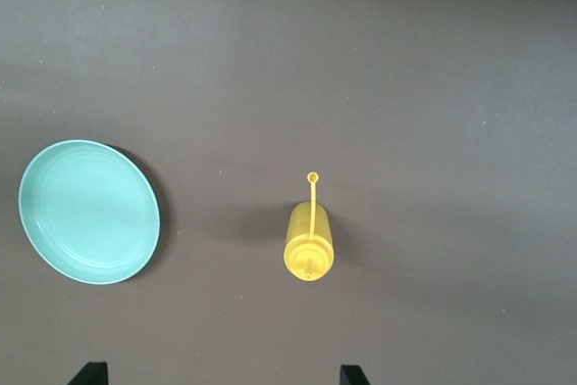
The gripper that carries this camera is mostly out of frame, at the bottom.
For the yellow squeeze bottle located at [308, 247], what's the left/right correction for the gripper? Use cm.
right by 6.3
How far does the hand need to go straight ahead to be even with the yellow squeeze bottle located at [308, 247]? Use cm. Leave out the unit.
20.4
